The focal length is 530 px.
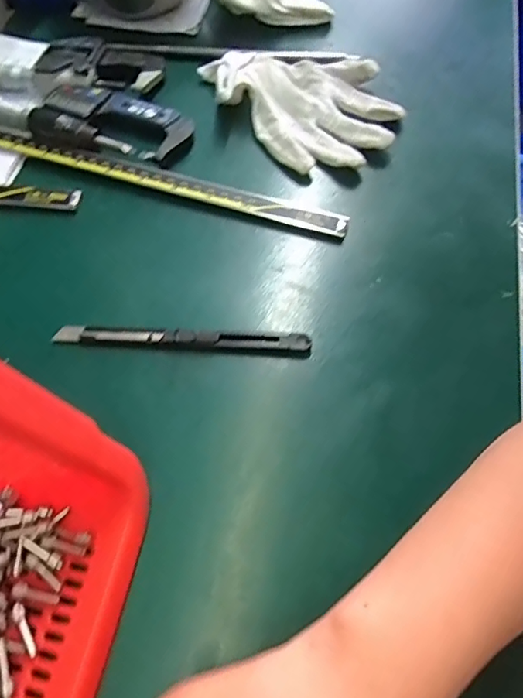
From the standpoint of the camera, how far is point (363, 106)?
40.0 centimetres

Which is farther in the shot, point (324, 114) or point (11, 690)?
point (324, 114)

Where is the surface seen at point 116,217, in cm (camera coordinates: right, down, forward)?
(-9.9, -8.9, 36.4)

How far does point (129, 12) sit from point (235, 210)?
0.22m

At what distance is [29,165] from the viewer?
1.245 ft

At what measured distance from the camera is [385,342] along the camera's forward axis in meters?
0.32

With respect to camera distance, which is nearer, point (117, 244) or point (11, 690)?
point (11, 690)

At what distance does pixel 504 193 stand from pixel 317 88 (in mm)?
156

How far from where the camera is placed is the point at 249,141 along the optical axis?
1.305 feet

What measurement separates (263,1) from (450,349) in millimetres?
319

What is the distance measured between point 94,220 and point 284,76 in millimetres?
181

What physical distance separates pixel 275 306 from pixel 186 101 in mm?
199

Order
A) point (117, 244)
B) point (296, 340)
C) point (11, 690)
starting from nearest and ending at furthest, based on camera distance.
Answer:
point (11, 690) → point (296, 340) → point (117, 244)

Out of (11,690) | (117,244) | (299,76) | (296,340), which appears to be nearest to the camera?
(11,690)

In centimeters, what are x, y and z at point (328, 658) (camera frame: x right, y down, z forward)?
(2.4, 11.2, 19.2)

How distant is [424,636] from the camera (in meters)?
0.19

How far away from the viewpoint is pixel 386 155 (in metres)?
0.39

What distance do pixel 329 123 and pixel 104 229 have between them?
0.583ft

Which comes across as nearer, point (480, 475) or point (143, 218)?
point (480, 475)

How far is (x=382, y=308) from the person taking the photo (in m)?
0.33

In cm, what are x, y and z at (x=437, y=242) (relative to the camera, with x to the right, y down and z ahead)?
(11.7, -7.1, 35.4)

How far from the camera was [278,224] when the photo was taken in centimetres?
35.7

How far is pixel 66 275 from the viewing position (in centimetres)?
35.0
